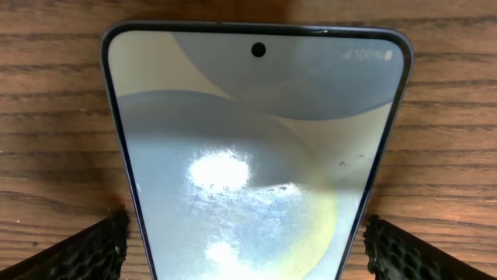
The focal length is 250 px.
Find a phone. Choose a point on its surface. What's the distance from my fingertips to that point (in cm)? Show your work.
Where the fingertips would meet: pixel (246, 229), depth ≈ 9.5 cm
Phone: pixel (254, 105), depth ≈ 6.8 cm
Forward = object depth - fingertip depth = 6.8 - 9.5 = -2.7 cm
Right of the fingertips ≈ 0.2 cm
Down from the fingertips ≈ -4.3 cm
Straight-line distance = √(forward² + right² + down²) = √((-2.7)² + 0.2² + (-4.3)²) = 5.1 cm
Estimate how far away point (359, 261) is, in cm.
11.1
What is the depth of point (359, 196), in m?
0.082
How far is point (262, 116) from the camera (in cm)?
6.9
